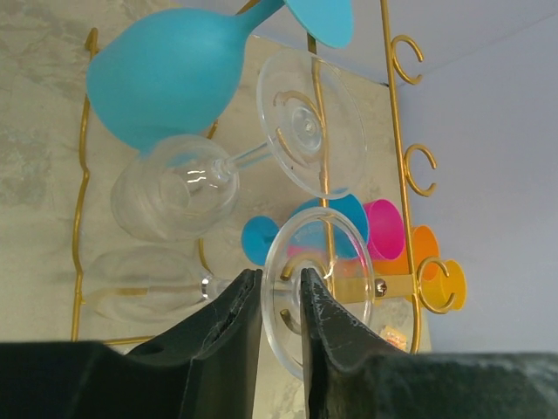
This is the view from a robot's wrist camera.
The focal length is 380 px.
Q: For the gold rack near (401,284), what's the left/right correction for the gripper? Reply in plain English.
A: Roughly 0.066 m right for the gold rack near (401,284).
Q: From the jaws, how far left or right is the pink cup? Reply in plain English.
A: 0.120 m right, more or less.
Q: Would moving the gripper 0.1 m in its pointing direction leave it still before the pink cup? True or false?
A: true
